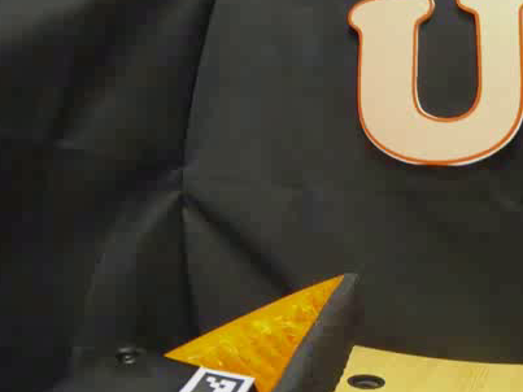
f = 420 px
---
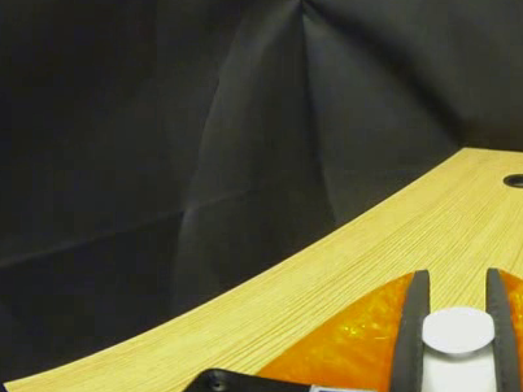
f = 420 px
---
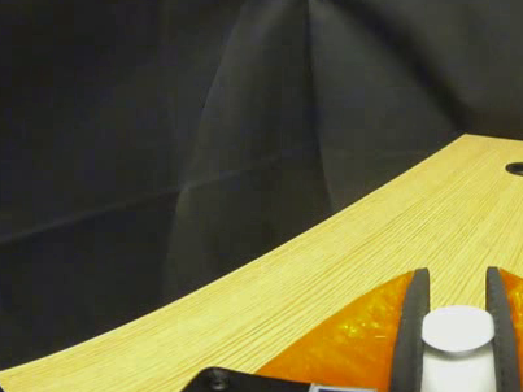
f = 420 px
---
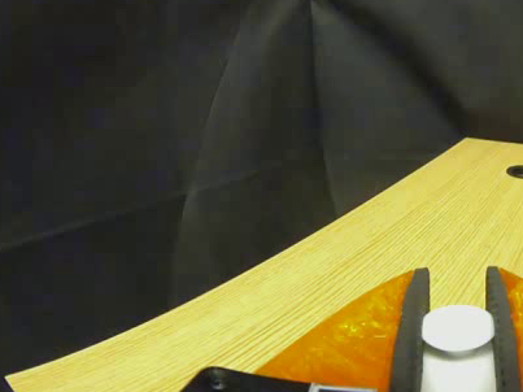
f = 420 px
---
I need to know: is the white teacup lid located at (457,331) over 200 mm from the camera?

no

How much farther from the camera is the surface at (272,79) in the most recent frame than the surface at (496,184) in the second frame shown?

137 mm

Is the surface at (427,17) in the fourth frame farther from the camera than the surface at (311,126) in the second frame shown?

no

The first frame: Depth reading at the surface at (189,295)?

827 mm

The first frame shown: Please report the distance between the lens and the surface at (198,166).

814 mm

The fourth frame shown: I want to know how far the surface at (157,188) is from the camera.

543 mm

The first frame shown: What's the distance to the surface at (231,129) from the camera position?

783 mm

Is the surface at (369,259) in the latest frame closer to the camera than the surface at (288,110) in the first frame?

yes

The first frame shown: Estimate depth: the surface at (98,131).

669 mm

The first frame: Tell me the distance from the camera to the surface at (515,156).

493 mm

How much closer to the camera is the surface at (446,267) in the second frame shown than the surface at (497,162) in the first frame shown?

171 mm

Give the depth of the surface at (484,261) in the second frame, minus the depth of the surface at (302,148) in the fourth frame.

-385 mm

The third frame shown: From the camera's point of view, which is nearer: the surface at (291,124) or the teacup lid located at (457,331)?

the teacup lid located at (457,331)

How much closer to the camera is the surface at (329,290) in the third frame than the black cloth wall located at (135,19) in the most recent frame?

164 mm

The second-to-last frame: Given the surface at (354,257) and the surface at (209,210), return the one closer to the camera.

the surface at (354,257)

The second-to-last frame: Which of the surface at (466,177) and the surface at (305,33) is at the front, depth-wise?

the surface at (466,177)

